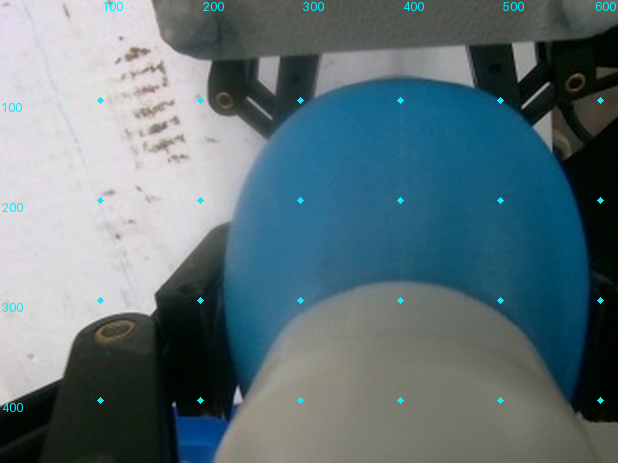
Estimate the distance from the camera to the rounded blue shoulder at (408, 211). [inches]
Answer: 2.7
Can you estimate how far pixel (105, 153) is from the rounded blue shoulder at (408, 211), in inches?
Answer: 10.8
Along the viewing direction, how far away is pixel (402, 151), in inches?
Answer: 2.8
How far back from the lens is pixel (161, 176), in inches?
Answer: 11.4
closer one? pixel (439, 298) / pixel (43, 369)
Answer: pixel (439, 298)
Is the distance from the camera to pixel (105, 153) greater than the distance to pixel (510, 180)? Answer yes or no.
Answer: yes
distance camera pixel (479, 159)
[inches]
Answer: 2.7
